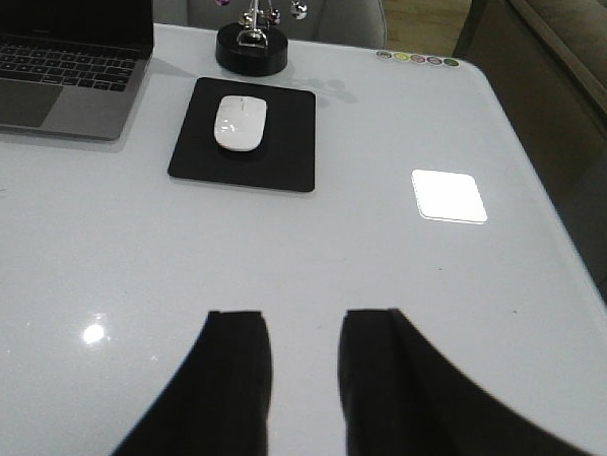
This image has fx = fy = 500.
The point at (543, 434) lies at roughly 7.0 centimeters from the camera.
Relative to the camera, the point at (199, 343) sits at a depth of 9.6 centimeters.
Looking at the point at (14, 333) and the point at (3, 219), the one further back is the point at (3, 219).
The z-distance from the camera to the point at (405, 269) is 50.0 centimeters.
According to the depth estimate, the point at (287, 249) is 49.5 centimeters from the camera.
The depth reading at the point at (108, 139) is 56.2 centimeters.
